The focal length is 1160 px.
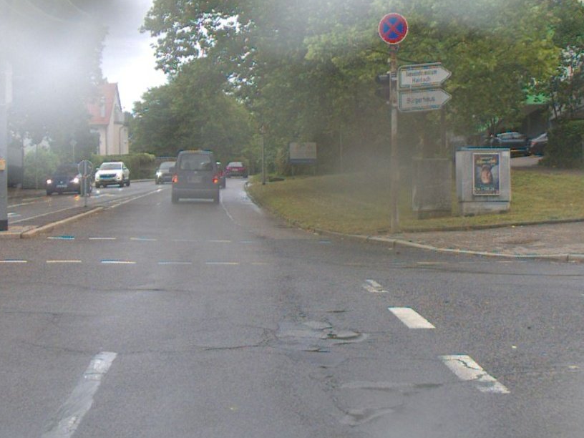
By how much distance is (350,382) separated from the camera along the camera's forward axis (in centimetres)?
843

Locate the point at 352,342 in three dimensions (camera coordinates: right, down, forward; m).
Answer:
(0.52, 1.02, 10.12)

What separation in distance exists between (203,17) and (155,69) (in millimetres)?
3821

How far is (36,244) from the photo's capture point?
777 inches

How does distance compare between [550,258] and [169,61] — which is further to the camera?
[169,61]

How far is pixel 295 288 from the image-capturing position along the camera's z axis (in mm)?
13904

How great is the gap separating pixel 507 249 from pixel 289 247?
3811mm

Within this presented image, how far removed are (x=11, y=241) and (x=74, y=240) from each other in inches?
43.9

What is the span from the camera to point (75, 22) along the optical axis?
57056 millimetres

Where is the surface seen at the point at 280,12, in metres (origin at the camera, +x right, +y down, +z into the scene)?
(-0.41, -7.05, 41.17)

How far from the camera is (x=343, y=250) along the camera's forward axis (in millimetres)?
19812

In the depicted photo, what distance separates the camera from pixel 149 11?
1834 inches

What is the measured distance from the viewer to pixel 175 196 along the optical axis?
134ft

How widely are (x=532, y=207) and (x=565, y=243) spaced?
583 centimetres

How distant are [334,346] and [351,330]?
819 millimetres

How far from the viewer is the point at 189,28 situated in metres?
43.8

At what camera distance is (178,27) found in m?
46.0

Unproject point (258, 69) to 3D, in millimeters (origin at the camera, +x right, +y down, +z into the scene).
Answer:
(-1294, -5376, 43483)

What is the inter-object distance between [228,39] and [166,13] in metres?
2.79
